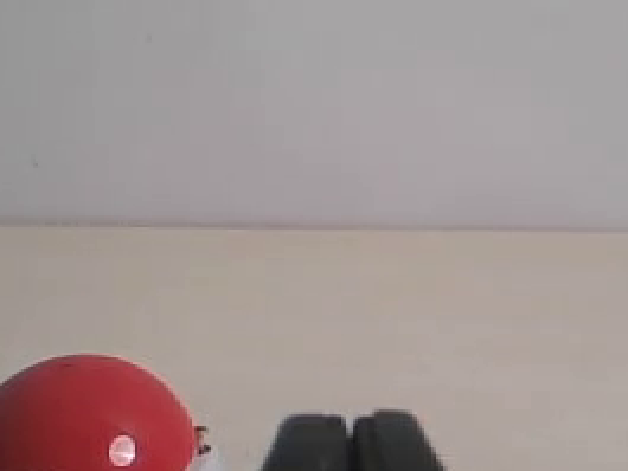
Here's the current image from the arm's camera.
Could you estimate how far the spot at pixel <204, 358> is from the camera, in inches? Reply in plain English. Its depth is about 23.5 inches.
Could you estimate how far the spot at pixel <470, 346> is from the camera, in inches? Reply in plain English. Its depth is about 23.1 inches.
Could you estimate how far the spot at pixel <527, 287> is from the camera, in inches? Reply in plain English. Its depth is about 25.2 inches.
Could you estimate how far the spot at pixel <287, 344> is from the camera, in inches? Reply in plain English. Its depth is about 23.7 inches.
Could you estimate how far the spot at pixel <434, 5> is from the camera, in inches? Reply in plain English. Its depth is about 26.0 inches.
